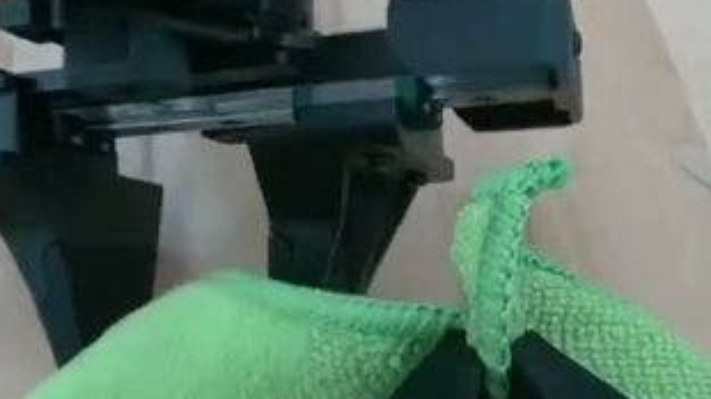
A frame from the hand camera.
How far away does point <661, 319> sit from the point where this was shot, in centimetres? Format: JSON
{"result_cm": 21.5}
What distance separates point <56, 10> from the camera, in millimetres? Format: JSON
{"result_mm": 166}
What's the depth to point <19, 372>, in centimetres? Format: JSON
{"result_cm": 22.3}
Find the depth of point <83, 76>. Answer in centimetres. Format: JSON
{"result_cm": 16.4}
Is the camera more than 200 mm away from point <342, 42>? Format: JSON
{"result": false}
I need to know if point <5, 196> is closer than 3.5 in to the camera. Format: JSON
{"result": false}
